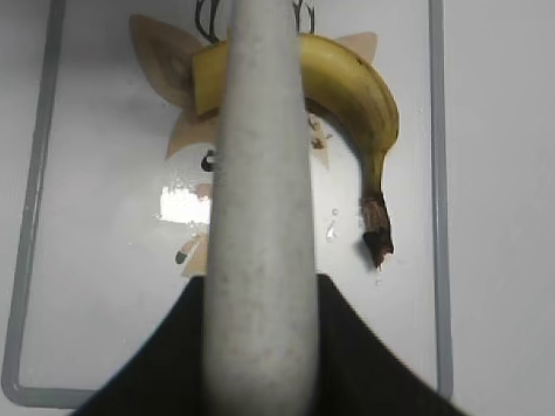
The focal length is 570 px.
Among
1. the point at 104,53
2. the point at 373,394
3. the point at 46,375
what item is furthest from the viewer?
the point at 104,53

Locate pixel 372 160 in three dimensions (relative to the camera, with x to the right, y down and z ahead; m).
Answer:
(0.051, -0.026, 0.313)

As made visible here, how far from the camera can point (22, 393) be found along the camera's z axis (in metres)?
0.28

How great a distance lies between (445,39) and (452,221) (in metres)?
0.11

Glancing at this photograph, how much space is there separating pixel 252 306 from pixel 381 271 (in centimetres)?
23.7

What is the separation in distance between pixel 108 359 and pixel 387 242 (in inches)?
6.11

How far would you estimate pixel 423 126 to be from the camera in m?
0.33

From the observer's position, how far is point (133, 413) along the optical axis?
0.236 ft

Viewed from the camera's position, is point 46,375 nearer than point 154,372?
No

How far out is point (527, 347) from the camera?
318mm

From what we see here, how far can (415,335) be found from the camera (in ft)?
1.01

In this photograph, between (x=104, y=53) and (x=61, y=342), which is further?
(x=104, y=53)

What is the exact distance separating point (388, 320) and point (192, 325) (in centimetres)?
22.9

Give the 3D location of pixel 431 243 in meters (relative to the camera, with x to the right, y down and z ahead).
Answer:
(0.085, 0.020, 0.319)

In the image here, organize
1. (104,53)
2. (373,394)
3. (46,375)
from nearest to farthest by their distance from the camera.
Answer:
1. (373,394)
2. (46,375)
3. (104,53)

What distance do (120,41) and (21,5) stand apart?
0.06 metres

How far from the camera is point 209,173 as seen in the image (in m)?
0.32

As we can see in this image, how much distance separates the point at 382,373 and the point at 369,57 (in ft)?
0.92

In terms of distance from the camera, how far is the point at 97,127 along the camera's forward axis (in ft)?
1.04

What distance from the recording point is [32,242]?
302 mm

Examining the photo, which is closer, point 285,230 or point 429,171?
point 285,230

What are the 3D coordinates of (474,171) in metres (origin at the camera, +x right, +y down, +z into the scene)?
(0.114, -0.021, 0.335)

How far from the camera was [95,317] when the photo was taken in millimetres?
296
